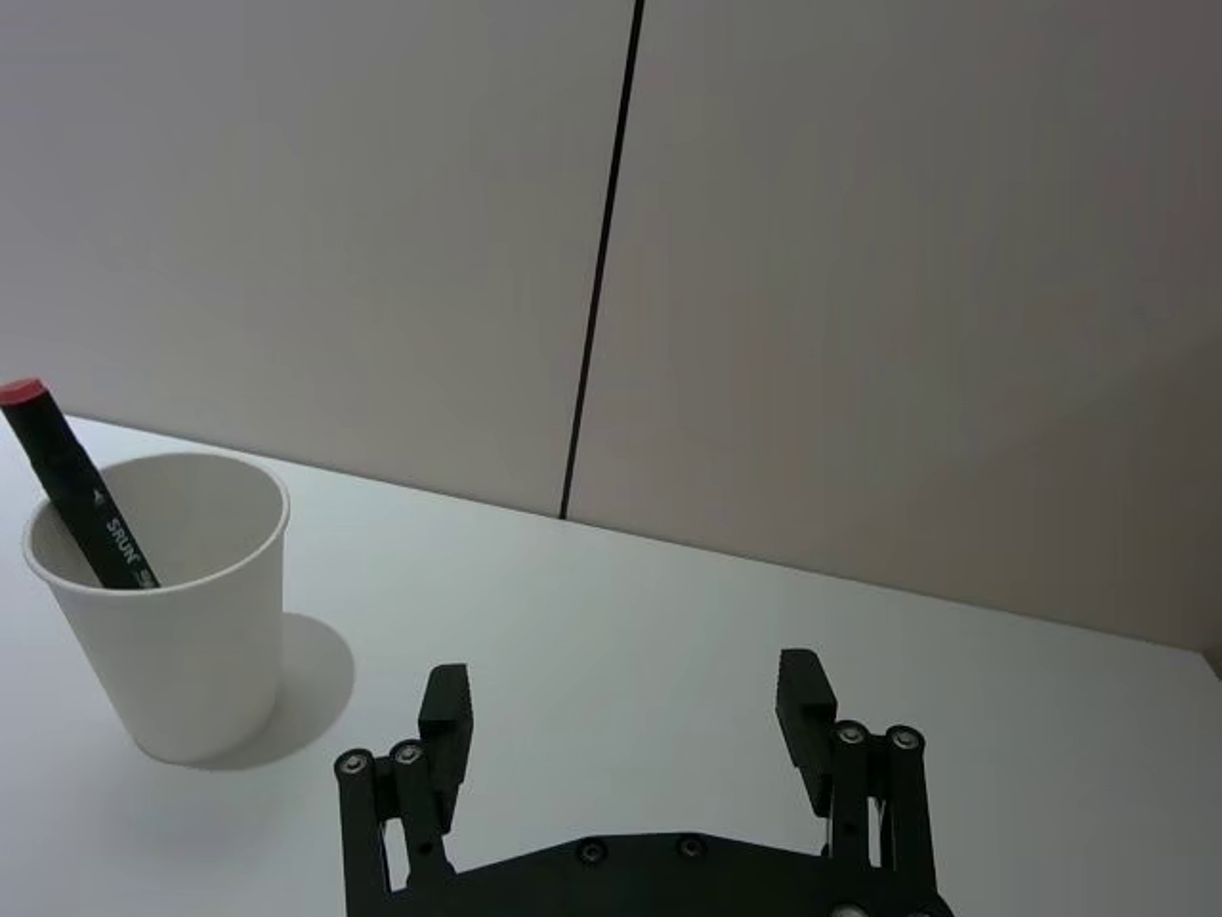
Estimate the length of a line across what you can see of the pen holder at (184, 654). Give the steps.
Actual size ≈ 12.8 cm
Opposite edges: (120, 465), (269, 714)
Size in the image = sqrt((269 - 120)^2 + (714 - 465)^2) = 290 px
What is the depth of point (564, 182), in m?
0.39
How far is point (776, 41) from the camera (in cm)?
33.5
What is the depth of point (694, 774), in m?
0.36
